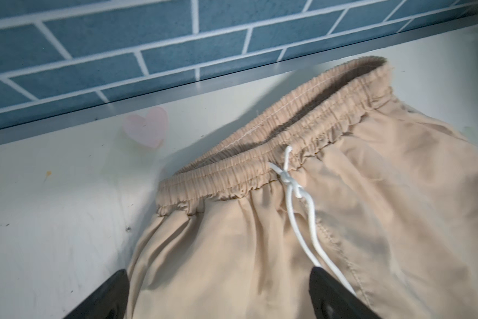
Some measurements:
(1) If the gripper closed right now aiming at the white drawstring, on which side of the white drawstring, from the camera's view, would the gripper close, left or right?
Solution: left
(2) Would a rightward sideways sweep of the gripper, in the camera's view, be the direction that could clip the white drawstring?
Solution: yes
